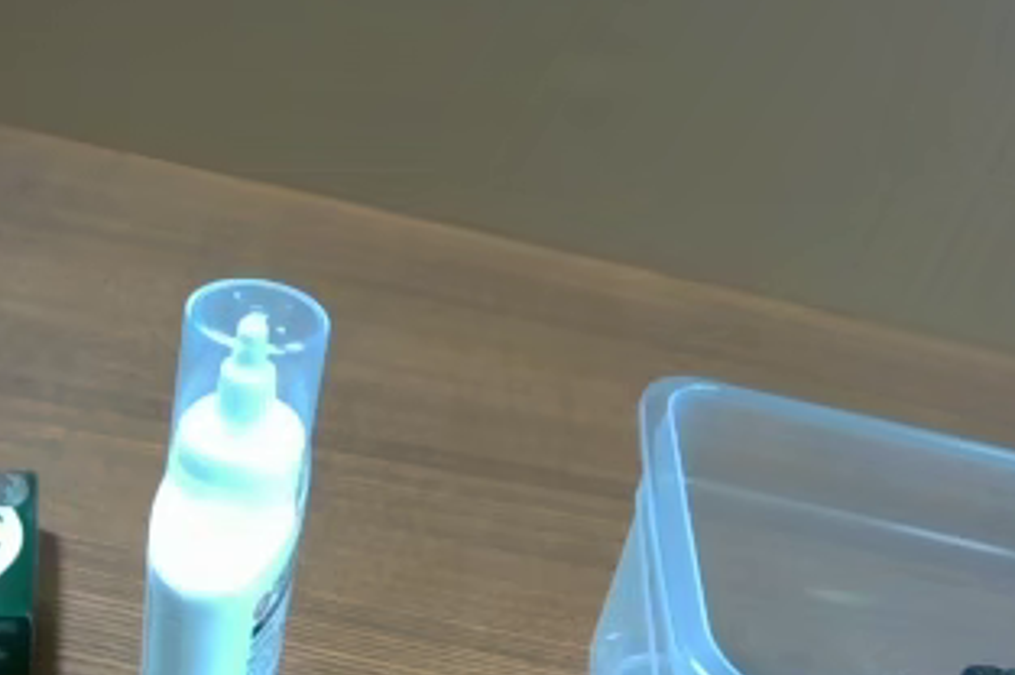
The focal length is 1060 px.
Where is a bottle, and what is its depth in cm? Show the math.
Pixel: (228, 504)
Opposite edges: (148, 551), (289, 574)
Size in pixels = sqrt((289 - 148)**2 + (574 - 551)**2) = 143 px
Physical size ~ 2.9 cm
Distance from the camera = focal length * physical size / size in pixels = 1060 * 2.9 / 143 = 21.5 cm
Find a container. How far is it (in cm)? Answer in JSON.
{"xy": [864, 553], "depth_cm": 32.9}
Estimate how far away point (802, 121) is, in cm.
56.8
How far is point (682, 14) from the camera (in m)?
0.545
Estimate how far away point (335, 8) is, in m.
0.556
